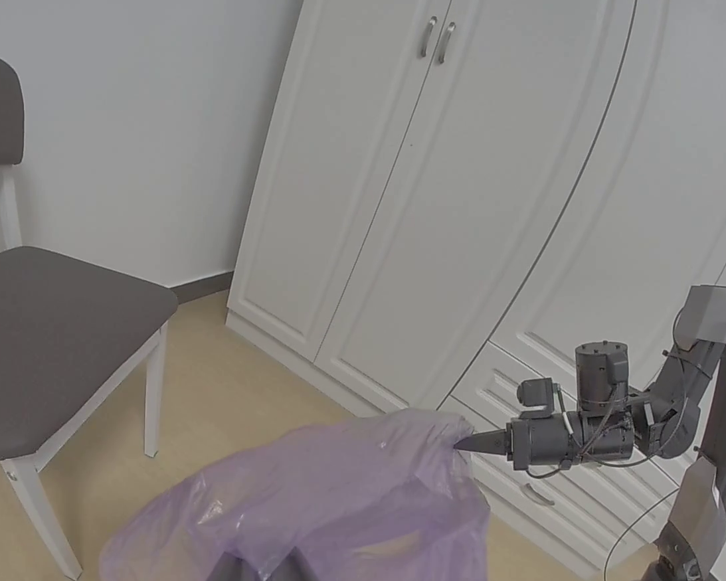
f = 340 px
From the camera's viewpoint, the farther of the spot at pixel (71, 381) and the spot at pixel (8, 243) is the spot at pixel (8, 243).
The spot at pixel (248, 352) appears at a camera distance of 115.2 cm.
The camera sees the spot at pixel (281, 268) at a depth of 107.9 cm.
